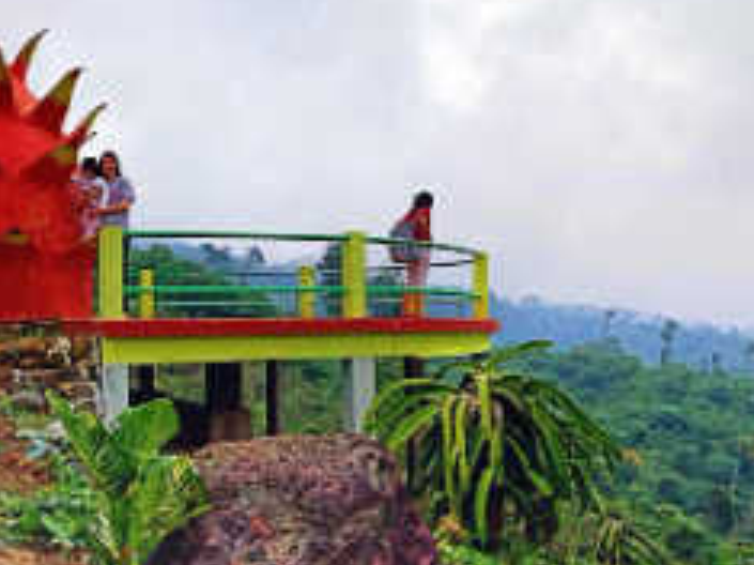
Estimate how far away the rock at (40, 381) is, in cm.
804.7
